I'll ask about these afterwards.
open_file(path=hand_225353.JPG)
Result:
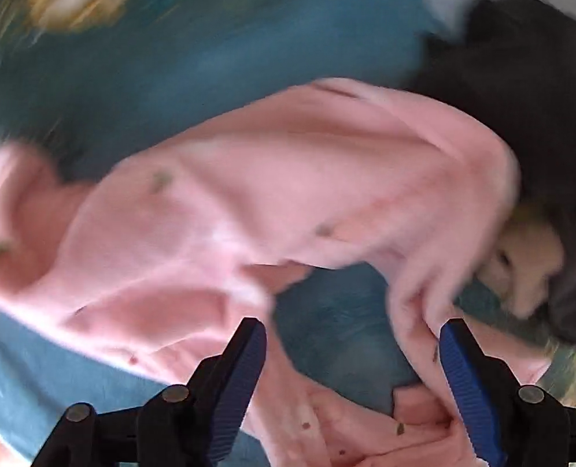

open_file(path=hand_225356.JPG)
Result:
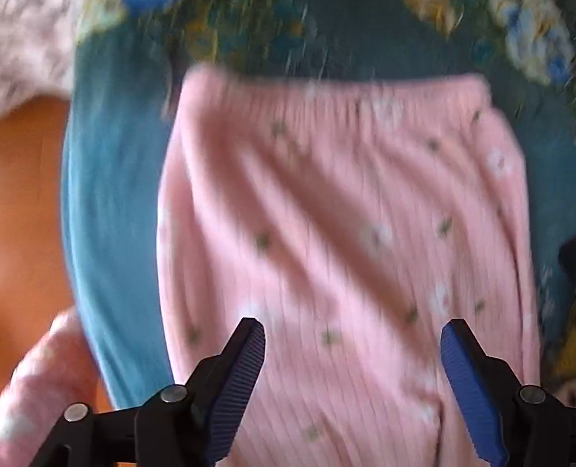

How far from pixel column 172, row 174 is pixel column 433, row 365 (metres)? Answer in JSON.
{"value_m": 0.276}
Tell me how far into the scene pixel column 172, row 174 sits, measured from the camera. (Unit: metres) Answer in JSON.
{"value_m": 0.243}
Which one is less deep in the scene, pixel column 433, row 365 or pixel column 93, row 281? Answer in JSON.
{"value": "pixel column 93, row 281"}
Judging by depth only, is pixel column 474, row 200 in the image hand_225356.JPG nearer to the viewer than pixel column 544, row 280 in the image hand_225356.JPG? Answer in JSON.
{"value": true}
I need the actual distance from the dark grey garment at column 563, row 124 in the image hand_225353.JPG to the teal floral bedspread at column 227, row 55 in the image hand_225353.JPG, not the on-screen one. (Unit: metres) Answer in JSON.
{"value_m": 0.352}
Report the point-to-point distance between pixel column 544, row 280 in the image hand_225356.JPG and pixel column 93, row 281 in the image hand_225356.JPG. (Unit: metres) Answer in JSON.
{"value_m": 0.519}
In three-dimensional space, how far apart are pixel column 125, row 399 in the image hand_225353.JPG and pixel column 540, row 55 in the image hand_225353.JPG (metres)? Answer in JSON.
{"value_m": 0.574}
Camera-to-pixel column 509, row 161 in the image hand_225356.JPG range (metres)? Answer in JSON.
{"value_m": 0.318}
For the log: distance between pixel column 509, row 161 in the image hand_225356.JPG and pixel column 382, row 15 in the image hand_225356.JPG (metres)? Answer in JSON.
{"value_m": 0.208}
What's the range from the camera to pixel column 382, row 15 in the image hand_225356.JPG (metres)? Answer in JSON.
{"value_m": 0.307}
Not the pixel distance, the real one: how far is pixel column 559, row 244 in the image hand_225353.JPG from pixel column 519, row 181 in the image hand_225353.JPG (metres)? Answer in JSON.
{"value_m": 0.091}
